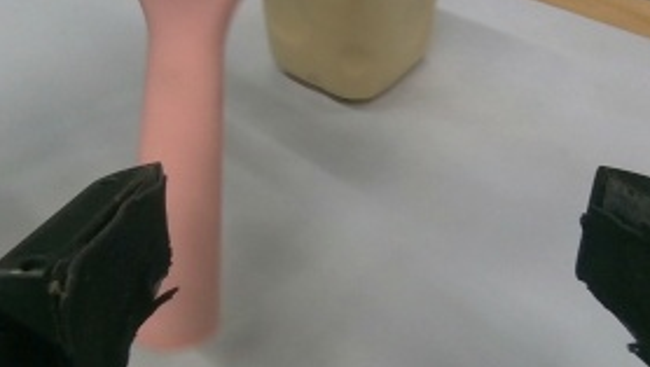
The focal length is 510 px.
Q1. Tell me how far into the scene pixel column 625, row 1 sits, measured from the camera. (in cm)
A1. 41.0

Q2. Tell me how far into the scene pixel column 263, row 92 sits, measured from the camera. (in cm)
A2. 31.1

Q3. Tell me how far into the scene pixel column 520, row 204 sits, measured from the camera. (in cm)
A3. 24.9

Q4. Tell me how far into the scene pixel column 160, row 251 sits, measured from the camera. (in cm)
A4. 8.8

Q5. Tell me how far into the scene pixel column 115, row 68 sits, measured from the camera. (in cm)
A5. 33.2

Q6. Tell me how far into the scene pixel column 576, row 199 sits, measured from the camera. (in cm)
A6. 25.0

Q7. Depth reading at pixel column 298, row 232? (in cm)
A7. 24.2

Q8. Estimate how far pixel column 115, row 68 lies from pixel column 576, row 199 in the physical scene. (in cm)
A8. 28.7

